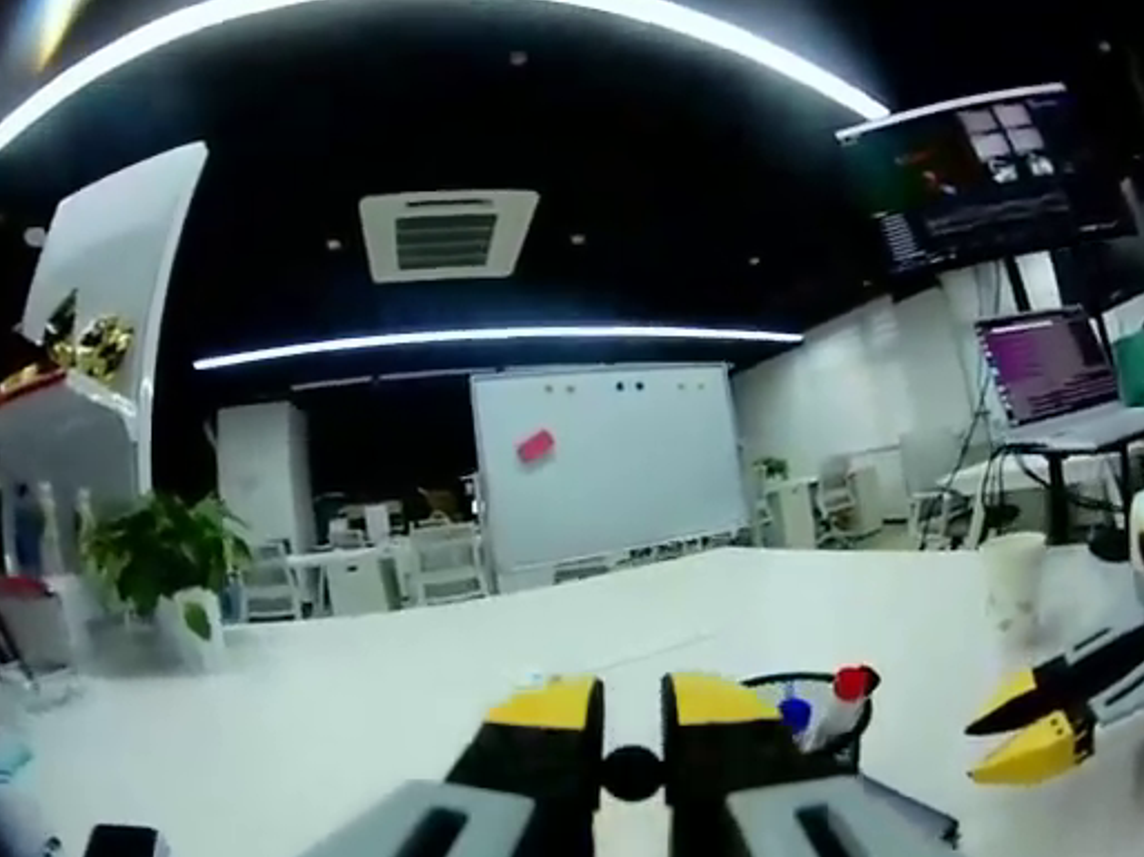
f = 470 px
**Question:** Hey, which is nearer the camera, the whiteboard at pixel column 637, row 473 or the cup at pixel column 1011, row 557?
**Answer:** The cup is in front.

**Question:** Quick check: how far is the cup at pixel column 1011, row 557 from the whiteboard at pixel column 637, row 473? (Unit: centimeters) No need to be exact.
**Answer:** About 124 cm apart.

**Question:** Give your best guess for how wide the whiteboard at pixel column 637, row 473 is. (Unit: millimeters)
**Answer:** Just about 582 mm.

